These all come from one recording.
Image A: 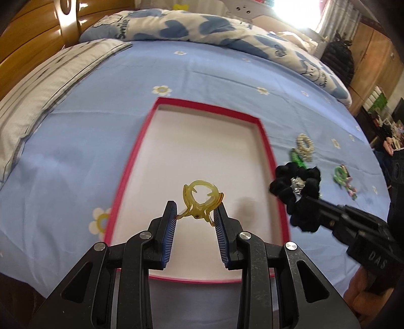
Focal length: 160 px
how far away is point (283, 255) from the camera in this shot 2.5 inches.
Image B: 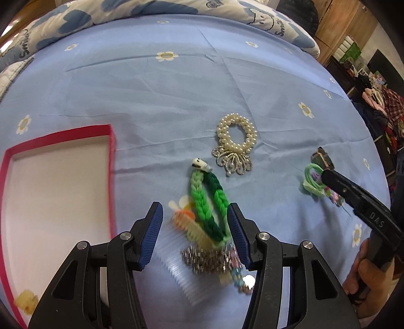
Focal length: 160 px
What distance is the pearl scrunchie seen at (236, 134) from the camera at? 7.9 inches.
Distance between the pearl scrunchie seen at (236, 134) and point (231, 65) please 7.7 inches.
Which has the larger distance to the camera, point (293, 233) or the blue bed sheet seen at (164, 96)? The blue bed sheet seen at (164, 96).
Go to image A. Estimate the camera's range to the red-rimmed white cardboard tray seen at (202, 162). 9.4 inches.
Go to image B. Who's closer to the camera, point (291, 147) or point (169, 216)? Point (169, 216).
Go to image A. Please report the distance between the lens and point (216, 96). 14.1 inches.
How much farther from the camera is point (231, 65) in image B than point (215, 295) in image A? 5.8 inches.
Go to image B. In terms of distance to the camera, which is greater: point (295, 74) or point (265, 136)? Point (295, 74).
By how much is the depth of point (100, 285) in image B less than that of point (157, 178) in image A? 4.3 inches.
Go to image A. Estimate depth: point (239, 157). 10.1 inches.
